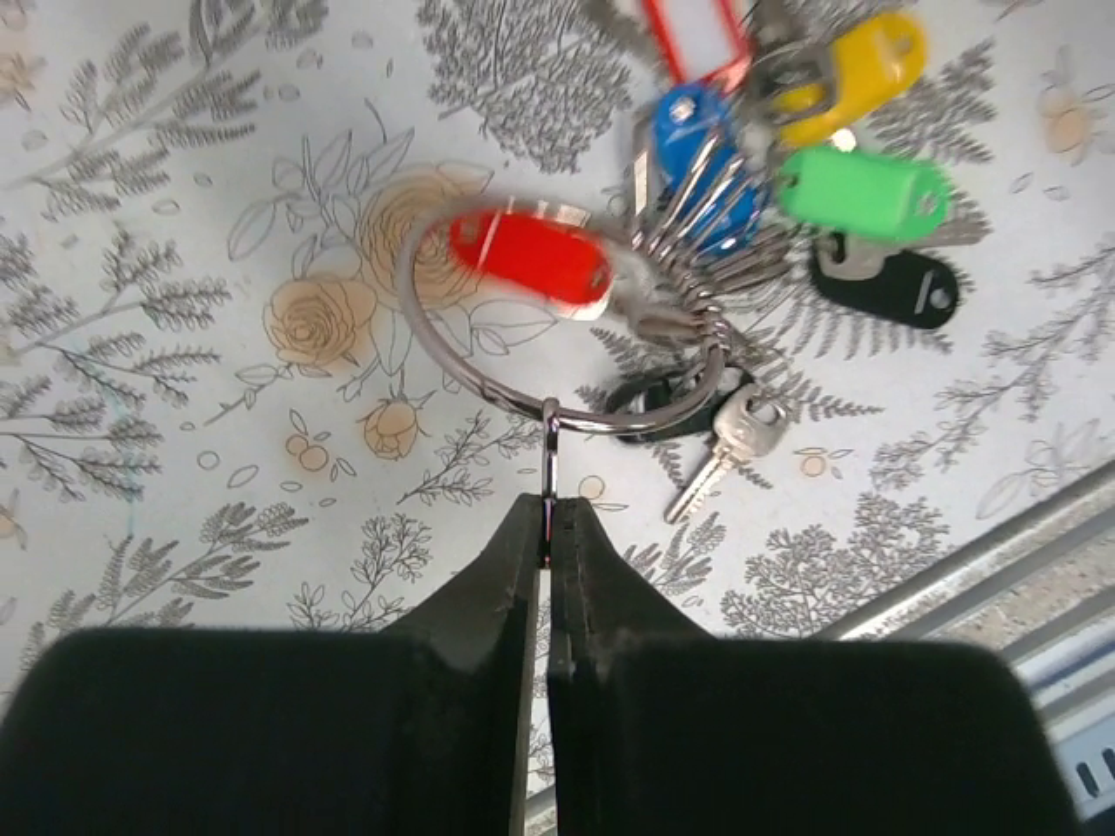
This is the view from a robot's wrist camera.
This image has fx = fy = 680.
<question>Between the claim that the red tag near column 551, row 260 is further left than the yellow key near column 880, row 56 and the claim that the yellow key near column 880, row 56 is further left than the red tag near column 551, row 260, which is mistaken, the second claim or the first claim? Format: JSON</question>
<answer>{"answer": "the second claim"}</answer>
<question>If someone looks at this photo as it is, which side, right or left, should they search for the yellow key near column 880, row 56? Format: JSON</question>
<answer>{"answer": "right"}</answer>
